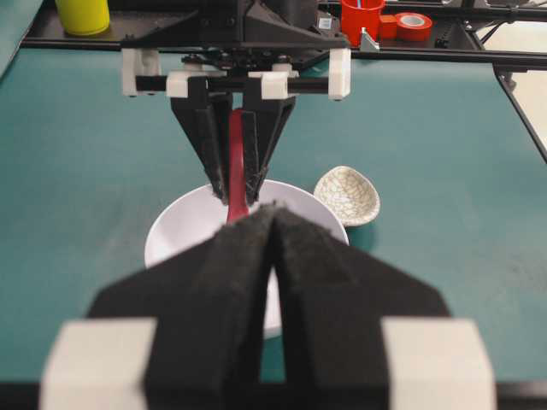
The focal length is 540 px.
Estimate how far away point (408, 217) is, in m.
0.539
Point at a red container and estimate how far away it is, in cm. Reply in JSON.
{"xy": [361, 18], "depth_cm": 80.5}
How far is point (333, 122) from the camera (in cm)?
66.0
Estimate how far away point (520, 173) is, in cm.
59.6
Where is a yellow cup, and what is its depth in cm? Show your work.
Pixel: (83, 14)
Opposite edges: (60, 18), (108, 18)
Size in pixels = 108 - 60 = 48 px
Physical size ≈ 7.0 cm
Distance from the camera = focal length * physical size / size in pixels = 540 * 7.0 / 48 = 78.8 cm
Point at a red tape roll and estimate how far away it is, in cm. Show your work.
Pixel: (414, 25)
Opposite edges: (397, 26), (432, 26)
Size in pixels = 432 - 397 = 35 px
Physical size ≈ 5.4 cm
Distance from the camera = focal length * physical size / size in pixels = 540 * 5.4 / 35 = 83.3 cm
